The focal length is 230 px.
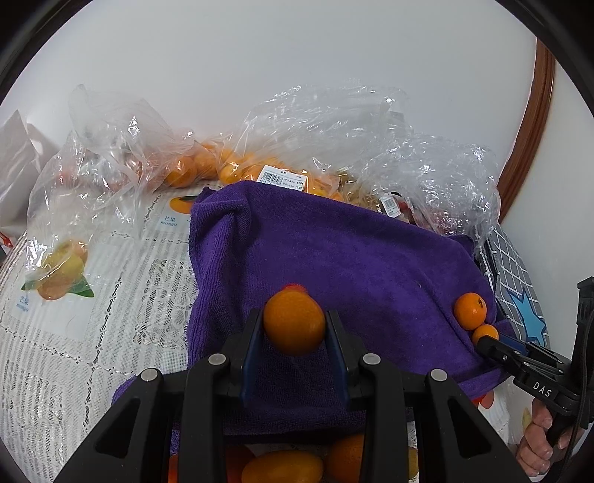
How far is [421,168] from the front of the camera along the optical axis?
1.037ft

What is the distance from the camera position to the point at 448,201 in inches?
12.31

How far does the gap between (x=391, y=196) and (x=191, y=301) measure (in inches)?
11.54

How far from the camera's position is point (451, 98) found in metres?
0.30

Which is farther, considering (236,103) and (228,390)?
(236,103)

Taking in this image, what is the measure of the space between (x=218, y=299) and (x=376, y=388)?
0.305 feet

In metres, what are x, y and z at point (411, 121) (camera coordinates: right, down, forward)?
(0.226, -0.260, 0.339)

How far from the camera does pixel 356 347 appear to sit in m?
0.09

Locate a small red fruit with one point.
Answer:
(293, 287)

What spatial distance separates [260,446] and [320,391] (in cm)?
5.1

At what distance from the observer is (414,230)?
269 mm

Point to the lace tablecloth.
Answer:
(74, 334)

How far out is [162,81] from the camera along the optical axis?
9.07 inches

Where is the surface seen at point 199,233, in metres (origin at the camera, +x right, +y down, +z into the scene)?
(-0.070, -0.018, 0.159)

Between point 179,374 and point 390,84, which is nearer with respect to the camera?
point 179,374

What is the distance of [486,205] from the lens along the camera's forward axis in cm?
27.5

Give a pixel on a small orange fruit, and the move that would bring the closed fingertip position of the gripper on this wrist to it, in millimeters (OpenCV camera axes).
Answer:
(294, 321), offset (1, -5, -27)

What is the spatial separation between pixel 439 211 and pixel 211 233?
35.2 cm

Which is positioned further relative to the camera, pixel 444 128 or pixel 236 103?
pixel 444 128

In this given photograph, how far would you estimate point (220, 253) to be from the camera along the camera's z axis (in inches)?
5.61

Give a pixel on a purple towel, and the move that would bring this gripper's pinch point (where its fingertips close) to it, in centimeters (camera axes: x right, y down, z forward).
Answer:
(334, 253), offset (4.2, -3.9, 10.0)
